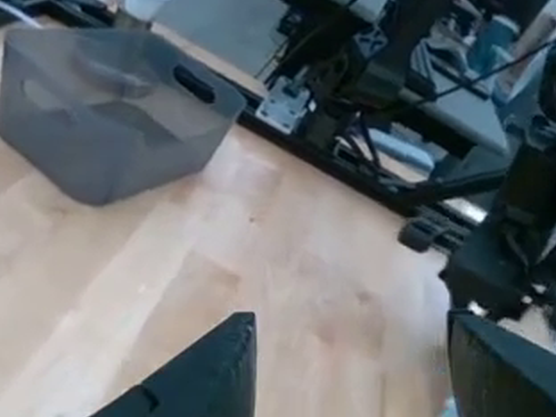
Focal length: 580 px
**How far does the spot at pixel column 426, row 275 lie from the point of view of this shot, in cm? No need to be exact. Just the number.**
65

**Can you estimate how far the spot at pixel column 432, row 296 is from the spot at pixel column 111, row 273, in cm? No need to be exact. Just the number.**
35

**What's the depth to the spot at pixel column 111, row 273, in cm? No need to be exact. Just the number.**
42

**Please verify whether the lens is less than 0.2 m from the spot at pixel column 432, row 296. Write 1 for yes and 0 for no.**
0

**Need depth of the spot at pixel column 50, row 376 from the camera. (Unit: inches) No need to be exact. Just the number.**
13

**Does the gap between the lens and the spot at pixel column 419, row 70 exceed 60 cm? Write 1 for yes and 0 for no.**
1

